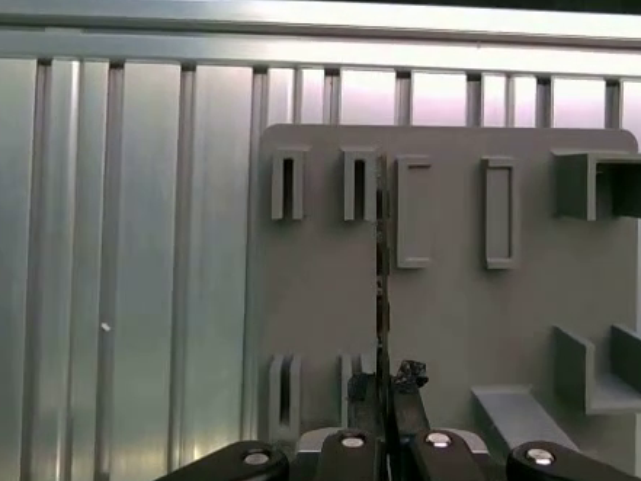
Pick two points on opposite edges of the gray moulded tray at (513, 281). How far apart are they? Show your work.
Real span ≈ 21.3 cm
Edge pixels: (248, 294), (635, 299)
Apparent span = √((635 - 248)² + (299 - 294)²) = 387 px
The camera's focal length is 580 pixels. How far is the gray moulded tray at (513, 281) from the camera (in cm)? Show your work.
Distance from the camera = focal length · real span / apparent span = 580 · 21.3 / 387 = 31.9 cm
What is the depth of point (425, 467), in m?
0.102
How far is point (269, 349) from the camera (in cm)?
30.9
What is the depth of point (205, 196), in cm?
31.5
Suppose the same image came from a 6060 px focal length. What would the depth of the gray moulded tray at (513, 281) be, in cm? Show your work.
Distance from the camera = focal length · real span / apparent span = 6060 · 21.3 / 387 = 333.5 cm
